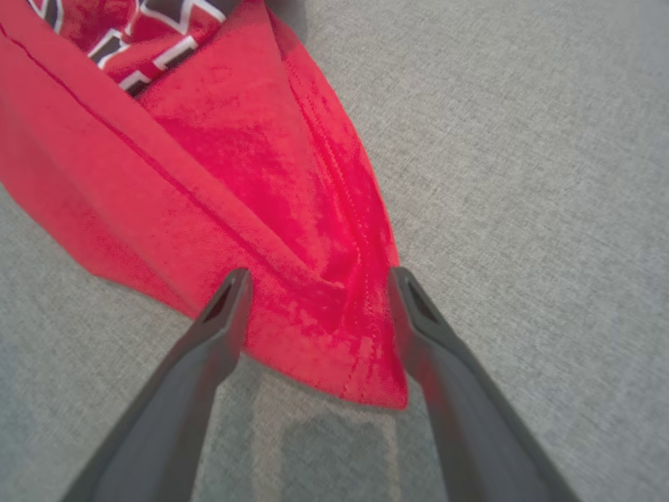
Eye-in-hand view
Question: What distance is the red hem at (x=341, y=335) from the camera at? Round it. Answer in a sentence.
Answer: The z-distance from the camera to the red hem at (x=341, y=335) is 0.11 meters.

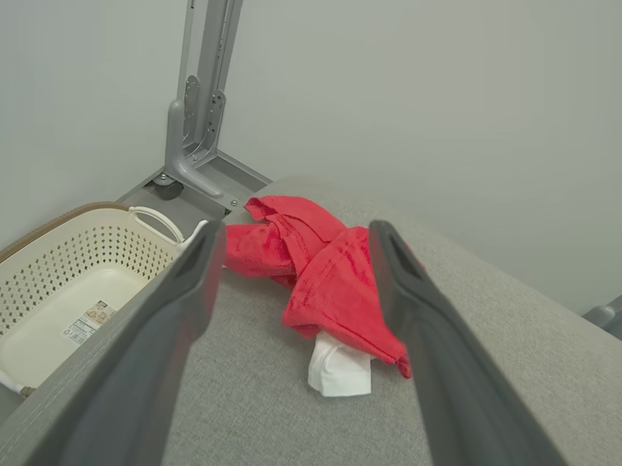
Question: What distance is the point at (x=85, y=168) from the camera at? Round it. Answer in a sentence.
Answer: The z-distance from the camera to the point at (x=85, y=168) is 0.55 meters.

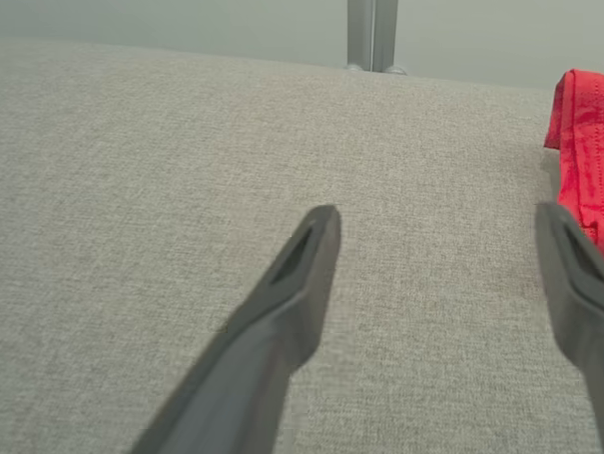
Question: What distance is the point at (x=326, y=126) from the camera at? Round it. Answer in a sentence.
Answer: The z-distance from the camera to the point at (x=326, y=126) is 0.34 meters.

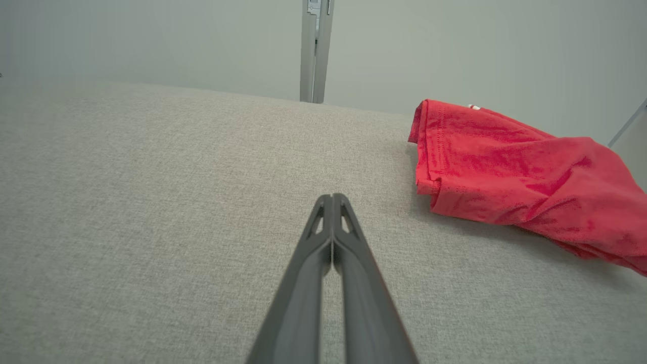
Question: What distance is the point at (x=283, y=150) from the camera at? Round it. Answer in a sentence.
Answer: The z-distance from the camera to the point at (x=283, y=150) is 0.28 meters.

